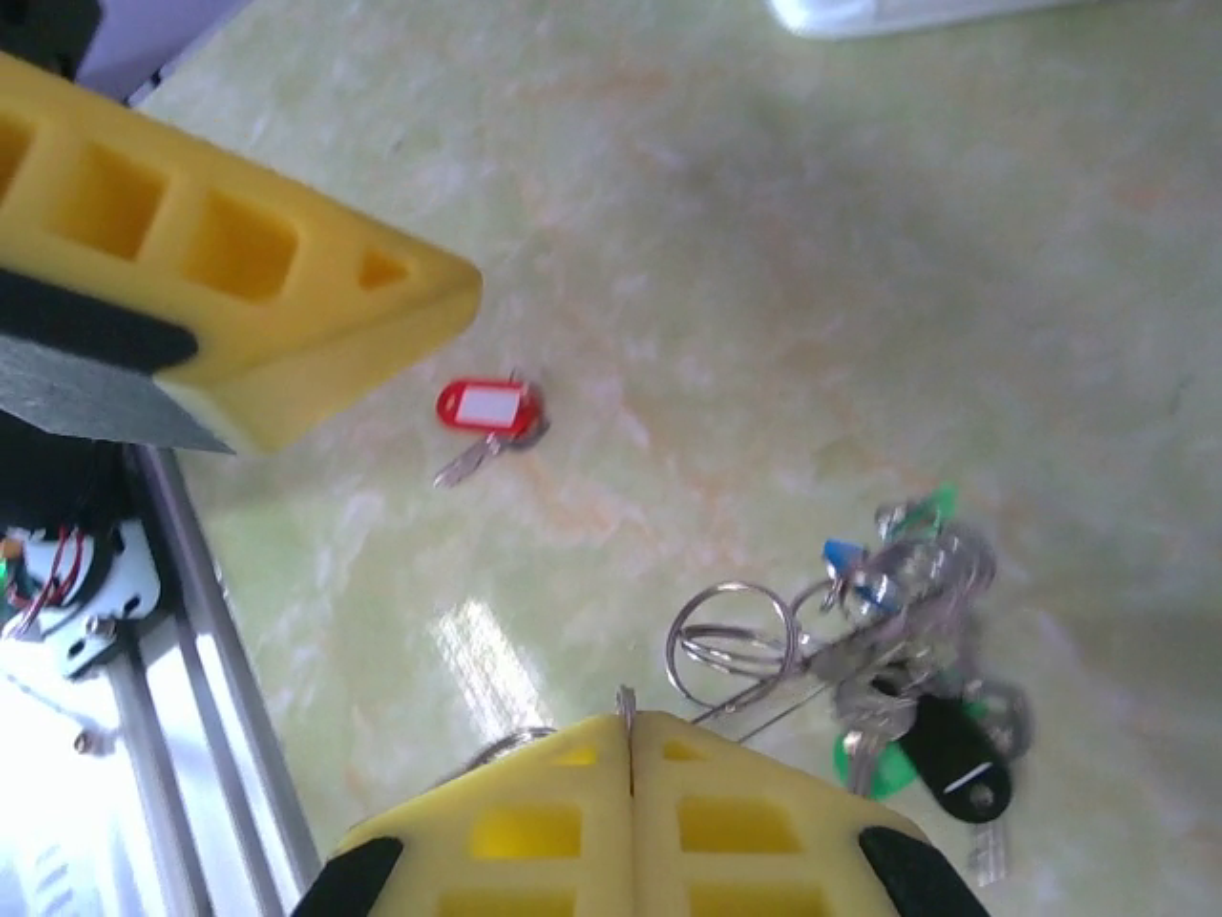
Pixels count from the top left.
The width of the red-tagged key is 2 centimeters.
